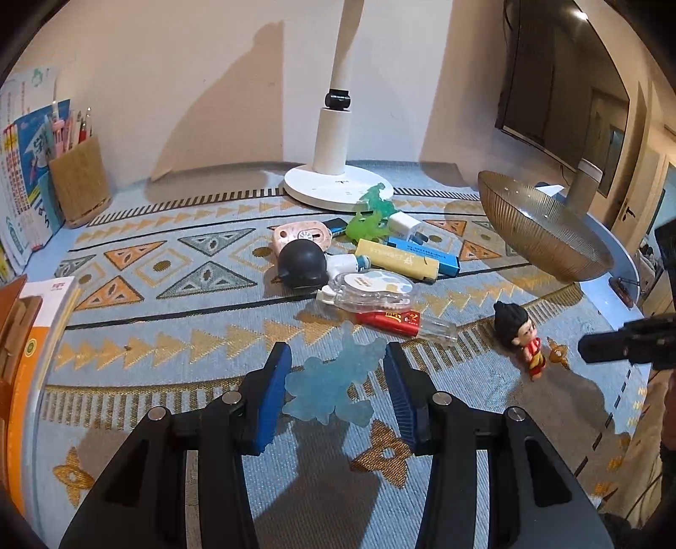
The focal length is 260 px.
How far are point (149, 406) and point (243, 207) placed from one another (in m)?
0.246

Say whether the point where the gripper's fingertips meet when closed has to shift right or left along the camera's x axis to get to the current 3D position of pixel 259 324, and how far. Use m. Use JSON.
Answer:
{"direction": "left", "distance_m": 0.052}

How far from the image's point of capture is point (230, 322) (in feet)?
0.559

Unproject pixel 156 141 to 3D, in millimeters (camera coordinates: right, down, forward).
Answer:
(-286, -226, 298)

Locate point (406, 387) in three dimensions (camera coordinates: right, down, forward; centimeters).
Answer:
(2.5, 3.7, 8.4)

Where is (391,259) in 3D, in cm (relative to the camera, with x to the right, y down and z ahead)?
(5.0, -2.0, 22.7)

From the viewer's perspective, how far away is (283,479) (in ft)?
0.330

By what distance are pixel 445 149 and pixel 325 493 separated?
1.904ft

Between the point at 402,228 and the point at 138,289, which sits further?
the point at 402,228

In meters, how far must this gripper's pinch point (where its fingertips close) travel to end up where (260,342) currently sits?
0.058

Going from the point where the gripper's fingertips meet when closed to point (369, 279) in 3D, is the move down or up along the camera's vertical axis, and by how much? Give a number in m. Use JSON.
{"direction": "up", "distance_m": 0.036}

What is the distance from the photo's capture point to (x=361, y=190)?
329 millimetres

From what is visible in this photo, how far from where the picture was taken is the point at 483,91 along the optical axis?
0.373 metres

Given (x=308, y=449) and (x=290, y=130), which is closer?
(x=308, y=449)

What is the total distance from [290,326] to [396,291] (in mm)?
77

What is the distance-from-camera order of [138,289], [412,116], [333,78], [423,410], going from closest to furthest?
[423,410]
[138,289]
[333,78]
[412,116]

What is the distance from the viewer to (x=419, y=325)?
0.176m

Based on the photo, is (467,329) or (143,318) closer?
(143,318)

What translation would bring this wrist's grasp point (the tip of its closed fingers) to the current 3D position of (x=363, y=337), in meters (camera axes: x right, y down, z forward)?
(0.020, 0.004, 0.046)

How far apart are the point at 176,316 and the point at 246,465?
0.388ft

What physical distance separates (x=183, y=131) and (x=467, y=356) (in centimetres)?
46.8

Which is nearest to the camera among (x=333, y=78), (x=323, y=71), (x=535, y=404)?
(x=535, y=404)

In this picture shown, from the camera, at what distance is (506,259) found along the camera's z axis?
0.940 feet

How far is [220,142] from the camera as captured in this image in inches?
13.57

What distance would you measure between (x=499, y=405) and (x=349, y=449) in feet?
0.359

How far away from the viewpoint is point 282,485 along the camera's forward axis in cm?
9.8

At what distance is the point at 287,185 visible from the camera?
319mm
